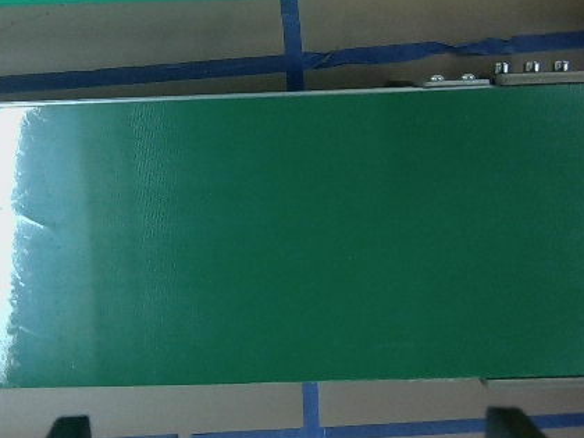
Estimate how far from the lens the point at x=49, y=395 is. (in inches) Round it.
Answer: 16 in.
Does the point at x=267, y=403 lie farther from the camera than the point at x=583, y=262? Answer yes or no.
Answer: Yes.
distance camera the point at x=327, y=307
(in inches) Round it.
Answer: 13 in from the camera.
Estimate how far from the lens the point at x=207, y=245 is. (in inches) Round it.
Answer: Close to 13 in.
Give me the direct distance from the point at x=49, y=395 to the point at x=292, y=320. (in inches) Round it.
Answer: ~7 in
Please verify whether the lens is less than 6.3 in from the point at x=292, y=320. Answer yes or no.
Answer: No.
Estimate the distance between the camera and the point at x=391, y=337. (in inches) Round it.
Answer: That's 13 in.
